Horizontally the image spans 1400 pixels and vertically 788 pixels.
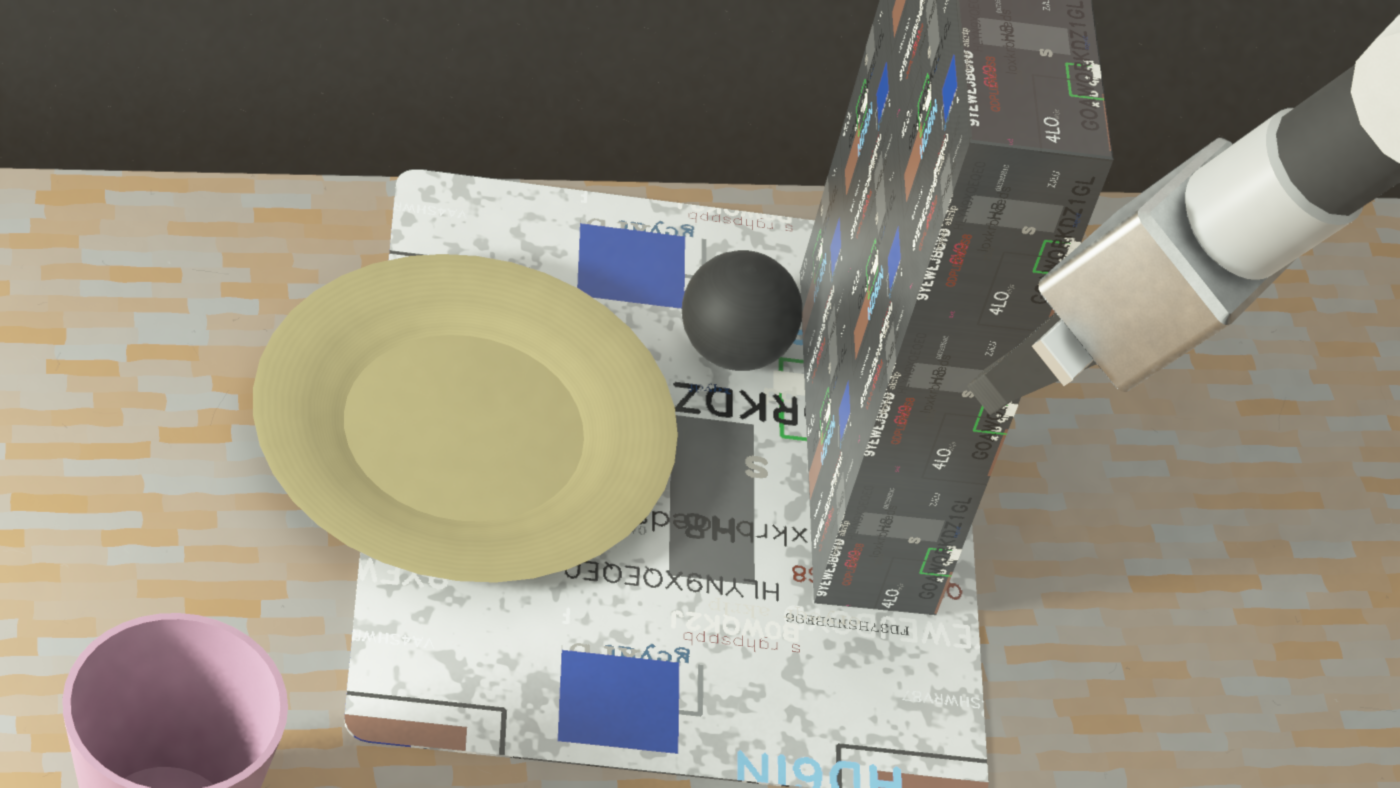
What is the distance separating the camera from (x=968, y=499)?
136.6 cm

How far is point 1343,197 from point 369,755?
1.602ft

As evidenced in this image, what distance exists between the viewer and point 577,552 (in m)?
1.40

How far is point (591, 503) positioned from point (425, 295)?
139 millimetres

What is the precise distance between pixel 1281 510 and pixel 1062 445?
0.355 ft

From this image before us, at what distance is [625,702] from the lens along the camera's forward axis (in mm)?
1369

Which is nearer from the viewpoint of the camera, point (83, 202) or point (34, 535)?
point (34, 535)

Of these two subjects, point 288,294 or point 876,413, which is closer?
point 876,413

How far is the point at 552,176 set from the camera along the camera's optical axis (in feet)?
6.32

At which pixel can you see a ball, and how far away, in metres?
[742, 310], 1.463 metres

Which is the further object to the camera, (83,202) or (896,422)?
(83,202)

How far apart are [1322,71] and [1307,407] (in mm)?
452

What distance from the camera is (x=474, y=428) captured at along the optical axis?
1448 mm

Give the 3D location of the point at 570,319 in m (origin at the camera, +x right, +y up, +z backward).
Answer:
(-0.061, 0.035, -1.491)

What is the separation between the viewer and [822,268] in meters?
1.49

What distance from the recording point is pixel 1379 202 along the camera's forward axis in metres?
1.66

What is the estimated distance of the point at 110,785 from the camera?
3.943ft

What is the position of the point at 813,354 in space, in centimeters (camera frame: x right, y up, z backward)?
(5.3, 1.8, -149.0)
